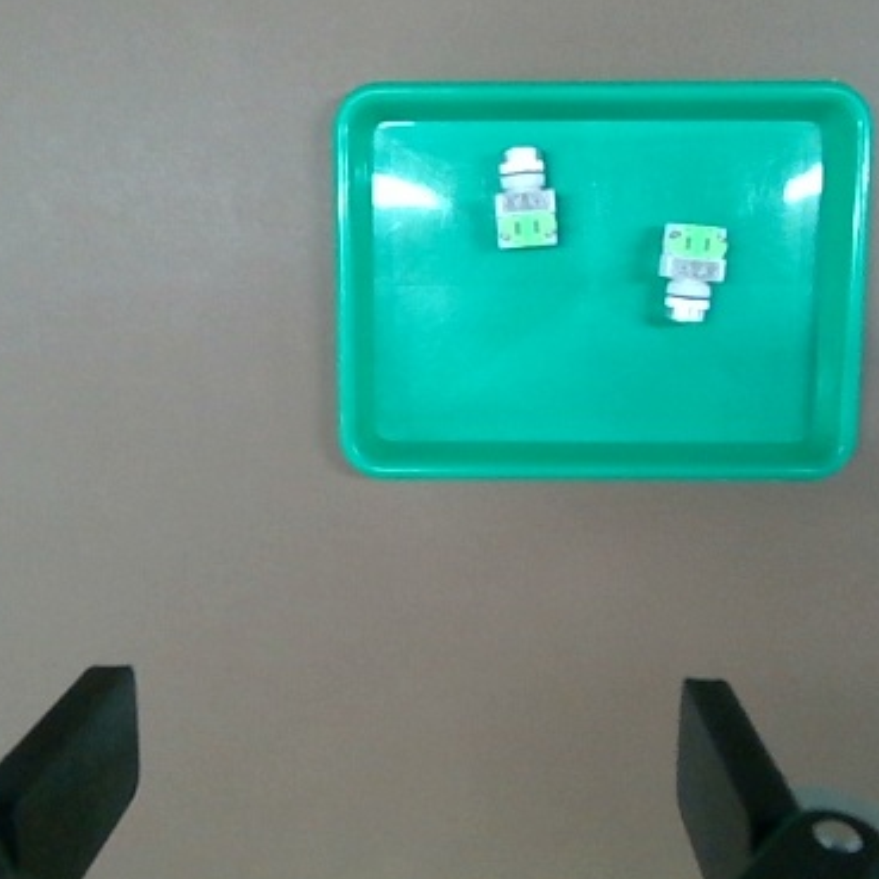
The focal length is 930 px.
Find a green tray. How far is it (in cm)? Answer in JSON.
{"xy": [494, 360], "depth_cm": 62.0}
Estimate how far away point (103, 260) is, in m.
0.61
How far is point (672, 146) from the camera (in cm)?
59.8
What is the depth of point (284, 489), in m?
0.63
